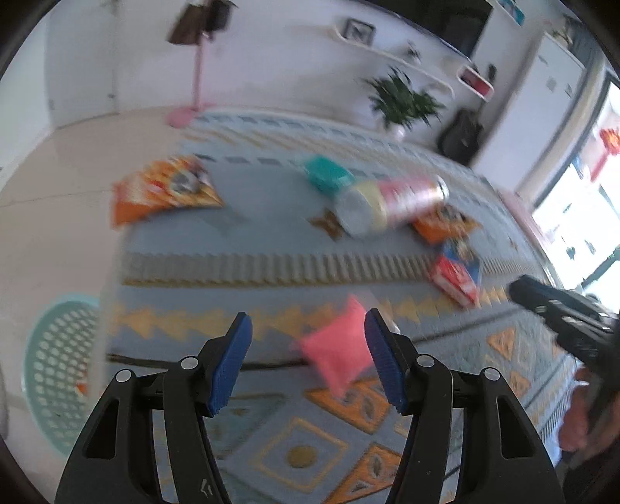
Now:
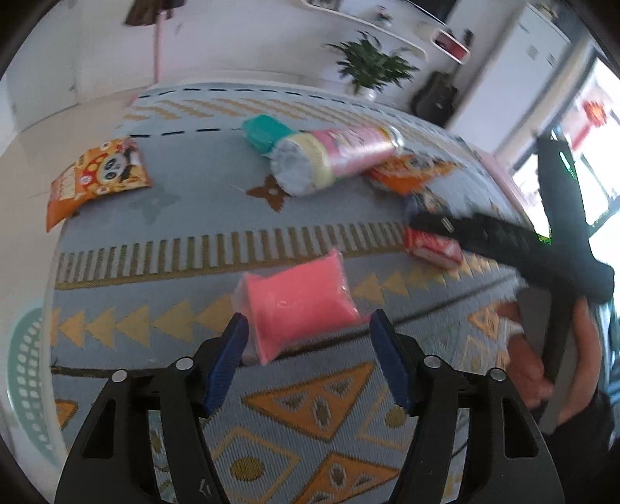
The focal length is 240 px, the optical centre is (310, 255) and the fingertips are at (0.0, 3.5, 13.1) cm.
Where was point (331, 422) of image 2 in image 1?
[375, 417]
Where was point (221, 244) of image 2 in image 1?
[288, 263]
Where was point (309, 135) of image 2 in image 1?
[372, 186]
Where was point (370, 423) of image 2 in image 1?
[405, 420]
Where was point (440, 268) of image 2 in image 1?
[457, 302]
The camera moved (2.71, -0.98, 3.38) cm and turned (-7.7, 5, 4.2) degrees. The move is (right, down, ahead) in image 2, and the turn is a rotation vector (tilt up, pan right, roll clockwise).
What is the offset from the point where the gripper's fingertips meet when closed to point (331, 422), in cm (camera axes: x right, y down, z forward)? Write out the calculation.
Match in image 1: (375, 417)
Lens distortion: large, but it has little effect on this depth
Without the rotation = (375, 417) rotated by (7.7, -5, -4.2) degrees = (358, 367)
Shift in y = 367 − 422 = -55 px
Pixels from centre = 367 − 255 = 112 px
Depth = (focal length × move down − pixels from centre × move ahead) ÷ shift = (240 × (-0.98) − 112 × 3.38) ÷ (-55) = (-235.2 − 378.56) ÷ (-55) = -613.76 ÷ (-55) = 11.2 cm
Right of the camera ≈ 1.2 cm
Down from the camera ≈ 9.5 cm
Offset = (right, down, depth) − fingertips = (1.2, 9.5, 11.2) − (0.0, 3.5, 13.1) = (1.2, 6.0, -1.9) cm
Between the fingers? no
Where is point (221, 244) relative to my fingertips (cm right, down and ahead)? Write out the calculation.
Match in image 1: (288, 263)
Lens distortion: too large to triangulate
Depth by eye ≈ 15.6 cm
Right of the camera ≈ -6.1 cm
Down from the camera ≈ -0.7 cm
Offset = (right, down, depth) − fingertips = (-6.1, -0.7, 15.6) − (0.0, 3.5, 13.1) = (-6.1, -4.2, 2.5) cm
Between the fingers? no
